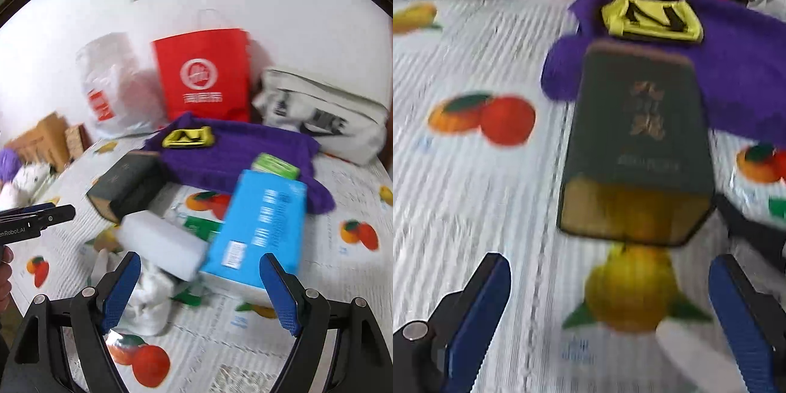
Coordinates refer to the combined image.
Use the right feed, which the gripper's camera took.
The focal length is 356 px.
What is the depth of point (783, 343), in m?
0.068
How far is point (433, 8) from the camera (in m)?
0.335
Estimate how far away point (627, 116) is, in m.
0.191
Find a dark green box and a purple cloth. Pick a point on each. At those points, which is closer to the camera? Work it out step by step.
Dark green box: pixel (636, 143), depth ≈ 18.1 cm
Purple cloth: pixel (760, 74), depth ≈ 36.3 cm
Comparison: 18.1 < 36.3
Closer to the camera: dark green box
